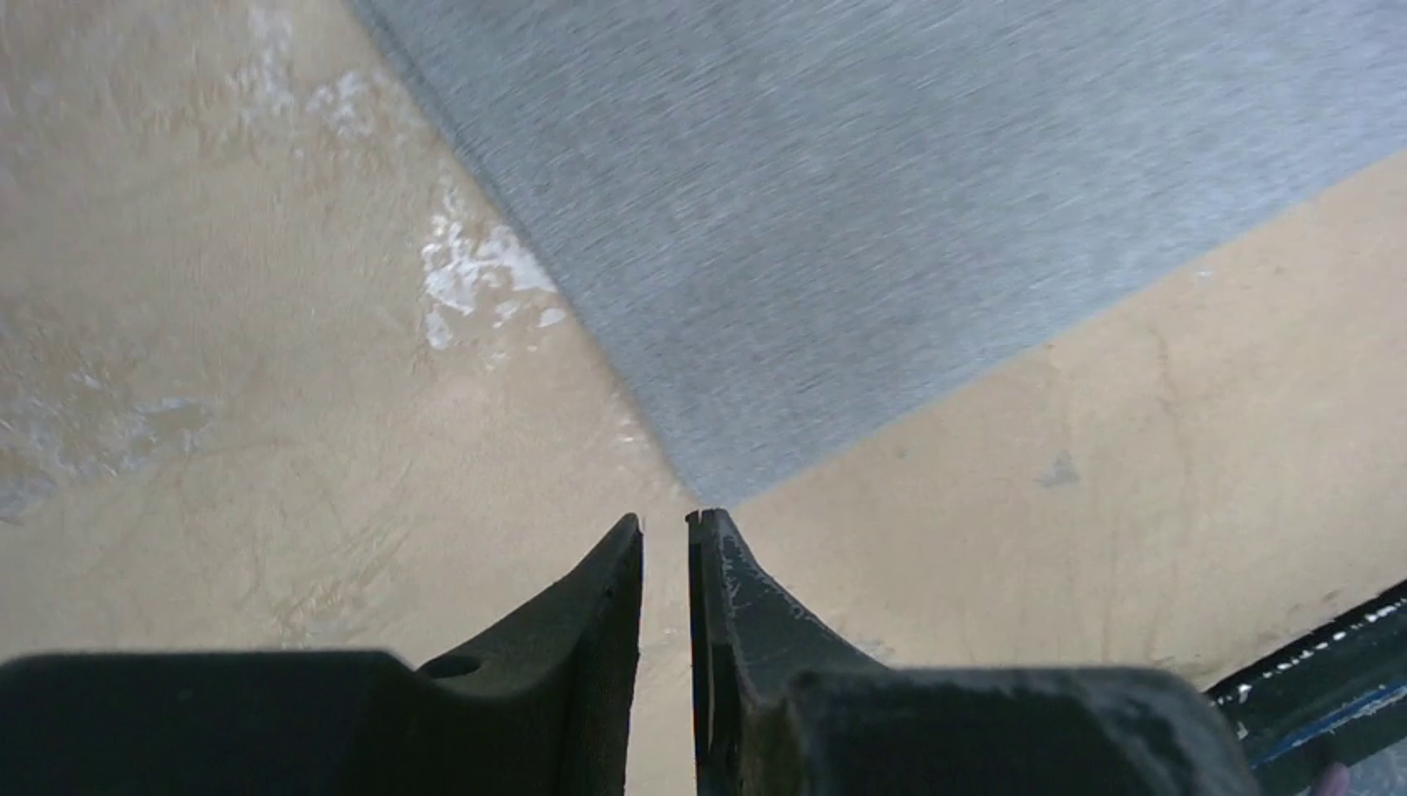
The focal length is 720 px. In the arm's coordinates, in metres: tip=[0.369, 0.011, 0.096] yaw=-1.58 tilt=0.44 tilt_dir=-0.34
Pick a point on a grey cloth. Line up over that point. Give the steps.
Grey cloth: pixel (828, 191)
Where the gripper would land: (648, 376)
Gap right in the picture ≈ 0.054 m
Gap up in the picture ≈ 0.056 m
Picture right, in the arm's axes = (cos(yaw), sin(yaw)) = (cos(-1.58), sin(-1.58)) = (-0.009, -1.000)
Picture up, in the arm's axes = (-sin(yaw), cos(yaw)) = (1.000, -0.009)
Move = gap right × picture right + gap up × picture up = 0.054 × (-0.009, -1.000) + 0.056 × (1.000, -0.009) = (0.056, -0.055) m
New position = tip + move = (0.369, 0.011) + (0.056, -0.055) = (0.425, -0.044) m
Distance to move = √(0.056² + (-0.055)²) = 0.078 m
Lined up before the move (within 0.02 m)? 0.078 ≥ 0.02, so no
